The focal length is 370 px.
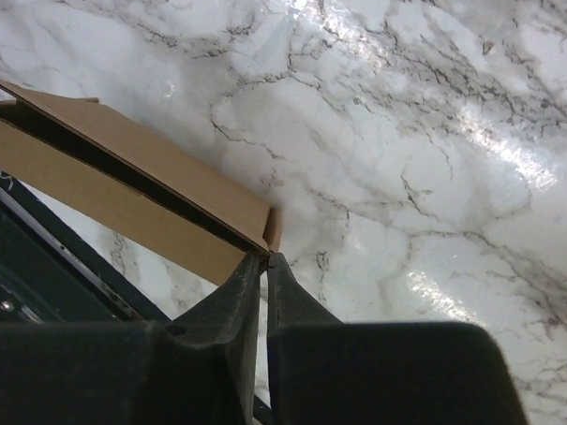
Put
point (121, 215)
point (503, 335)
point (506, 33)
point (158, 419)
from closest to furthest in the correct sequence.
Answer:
point (158, 419) < point (121, 215) < point (506, 33) < point (503, 335)

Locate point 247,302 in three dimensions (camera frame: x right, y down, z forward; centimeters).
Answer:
(-0.9, 2.3, 9.4)

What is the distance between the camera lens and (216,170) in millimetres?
245

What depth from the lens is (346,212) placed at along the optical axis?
0.231 m

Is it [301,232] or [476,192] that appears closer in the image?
[476,192]

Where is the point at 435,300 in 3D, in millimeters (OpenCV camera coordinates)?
(94, 54, 228)

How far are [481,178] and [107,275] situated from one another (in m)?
0.284

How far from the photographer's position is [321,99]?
0.717 ft

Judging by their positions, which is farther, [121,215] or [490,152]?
[490,152]

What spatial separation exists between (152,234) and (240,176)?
9.4cm

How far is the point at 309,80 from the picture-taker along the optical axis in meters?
0.218

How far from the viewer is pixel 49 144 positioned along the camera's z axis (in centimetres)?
14.7

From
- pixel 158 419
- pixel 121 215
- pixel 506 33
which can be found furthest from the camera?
pixel 506 33

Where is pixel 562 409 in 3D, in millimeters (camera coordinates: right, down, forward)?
(169, 119, 223)

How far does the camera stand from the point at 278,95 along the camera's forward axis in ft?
0.738

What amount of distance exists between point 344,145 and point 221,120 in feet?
0.267

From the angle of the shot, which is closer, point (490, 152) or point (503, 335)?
point (490, 152)

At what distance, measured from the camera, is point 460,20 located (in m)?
0.190

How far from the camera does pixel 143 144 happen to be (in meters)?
0.192

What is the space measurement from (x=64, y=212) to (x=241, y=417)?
0.286 metres

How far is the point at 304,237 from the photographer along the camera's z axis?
243mm

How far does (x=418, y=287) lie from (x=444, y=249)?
0.029 metres

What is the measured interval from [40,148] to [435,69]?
0.639ft
